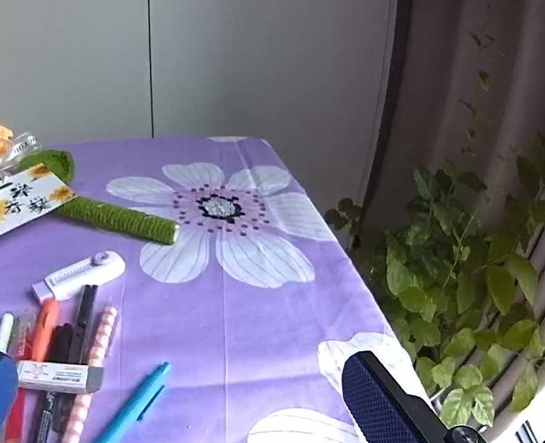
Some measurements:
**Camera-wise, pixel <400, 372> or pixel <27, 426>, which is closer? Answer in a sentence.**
Pixel <400, 372> and pixel <27, 426> differ in depth, and the closer of them is pixel <27, 426>.

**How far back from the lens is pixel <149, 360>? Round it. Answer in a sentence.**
Pixel <149, 360> is at a depth of 9 inches.

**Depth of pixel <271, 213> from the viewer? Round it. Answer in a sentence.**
Along the camera's viewing axis, pixel <271, 213> is 16 inches out.

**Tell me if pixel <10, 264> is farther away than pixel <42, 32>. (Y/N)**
N

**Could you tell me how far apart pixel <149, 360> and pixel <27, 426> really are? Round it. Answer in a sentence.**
The vector from pixel <149, 360> to pixel <27, 426> has a length of 4 inches.

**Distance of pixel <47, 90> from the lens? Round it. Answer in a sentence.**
Pixel <47, 90> lies at roughly 25 inches from the camera.

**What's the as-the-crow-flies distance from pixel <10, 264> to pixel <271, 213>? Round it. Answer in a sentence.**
Measured point to point, pixel <10, 264> and pixel <271, 213> are 11 inches apart.

